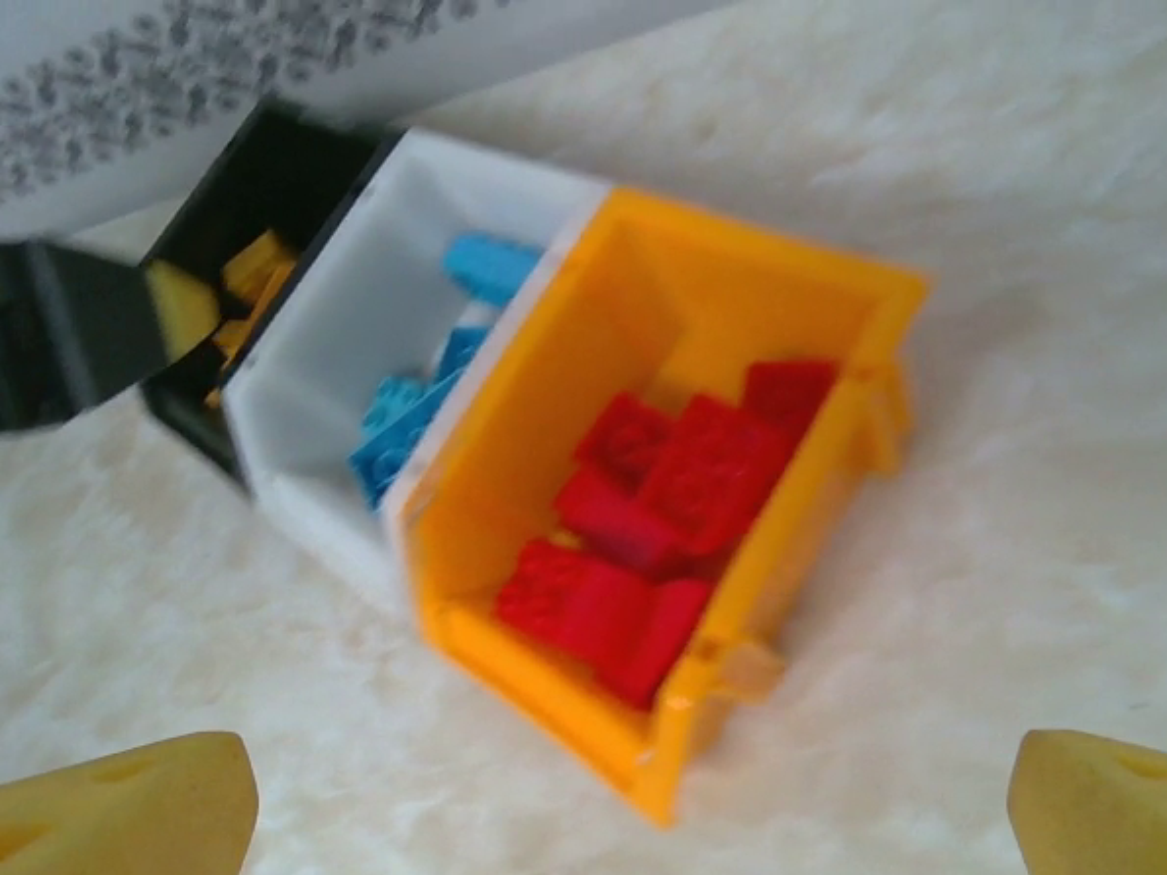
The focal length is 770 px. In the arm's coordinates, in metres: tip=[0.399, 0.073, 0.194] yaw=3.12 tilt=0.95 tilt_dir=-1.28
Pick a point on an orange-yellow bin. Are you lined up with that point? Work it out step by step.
Orange-yellow bin: pixel (665, 314)
Going straight down, the gripper lands at: (856, 807)
Offset right in the image ≈ -0.047 m
Offset up in the image ≈ 0.184 m
Image right, in the arm's axes = (cos(yaw), sin(yaw)) = (cos(3.12), sin(3.12)) = (-1.000, 0.022)
Image up, in the arm's axes = (-sin(yaw), cos(yaw)) = (-0.022, -1.000)
Move = offset right · image right + offset up · image up = -0.047 · (-1.000, 0.022) + 0.184 · (-0.022, -1.000) = (0.043, -0.185) m
Goal = tip + move = (0.399, 0.073) + (0.043, -0.185) = (0.442, -0.112) m
Distance to move = √(0.043² + (-0.185)²) = 0.190 m
Lined up (within 0.02 m)? 0.190 ≥ 0.02, so no
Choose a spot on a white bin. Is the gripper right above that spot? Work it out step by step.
White bin: pixel (336, 336)
Going straight down, the gripper lands at: (856, 807)
Offset right in the image ≈ -0.190 m
Offset up in the image ≈ 0.193 m
Image right, in the arm's axes = (cos(yaw), sin(yaw)) = (cos(3.12), sin(3.12)) = (-1.000, 0.022)
Image up, in the arm's axes = (-sin(yaw), cos(yaw)) = (-0.022, -1.000)
Move = offset right · image right + offset up · image up = -0.190 · (-1.000, 0.022) + 0.193 · (-0.022, -1.000) = (0.186, -0.197) m
Goal = tip + move = (0.399, 0.073) + (0.186, -0.197) = (0.585, -0.124) m
Distance to move = √(0.186² + (-0.197)²) = 0.271 m
Lined up (within 0.02 m)? 0.271 ≥ 0.02, so no
